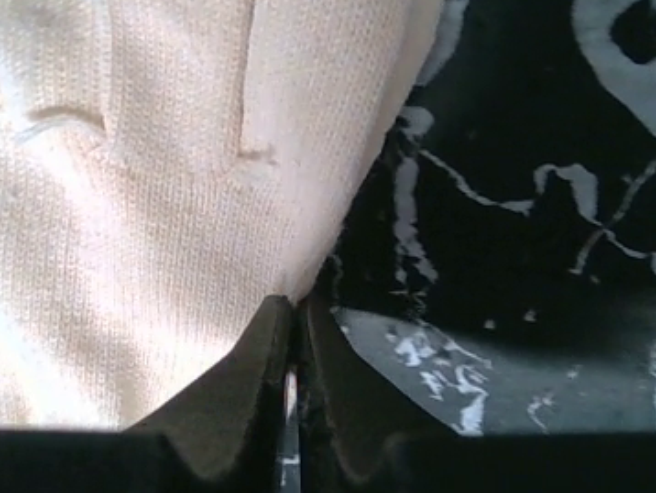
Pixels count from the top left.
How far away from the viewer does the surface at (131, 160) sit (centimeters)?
14.2
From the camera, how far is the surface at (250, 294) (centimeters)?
14.9
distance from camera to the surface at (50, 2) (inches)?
5.3
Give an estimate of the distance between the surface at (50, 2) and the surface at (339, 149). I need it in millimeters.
63
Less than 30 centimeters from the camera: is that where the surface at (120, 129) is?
Yes
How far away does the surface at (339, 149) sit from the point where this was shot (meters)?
0.127
